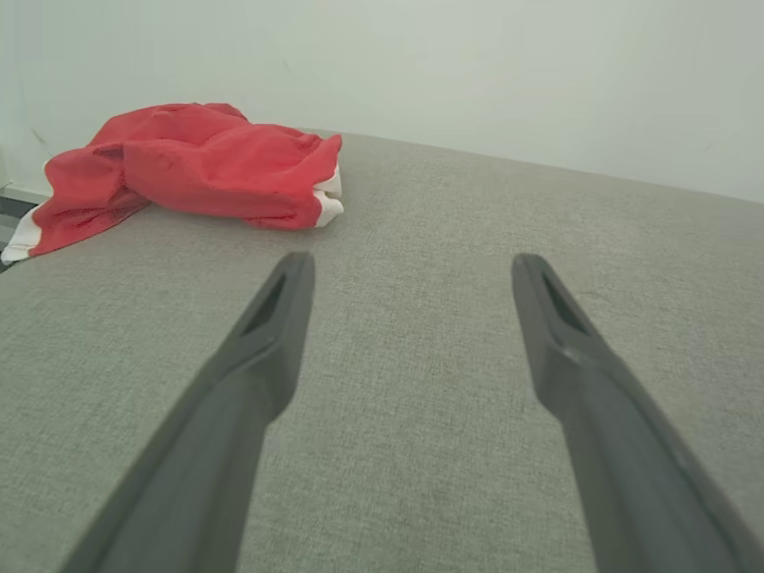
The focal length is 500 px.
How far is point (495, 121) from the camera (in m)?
0.69
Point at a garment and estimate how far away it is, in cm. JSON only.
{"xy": [184, 157], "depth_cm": 31.7}
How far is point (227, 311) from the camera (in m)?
0.28
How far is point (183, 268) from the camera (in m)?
0.31
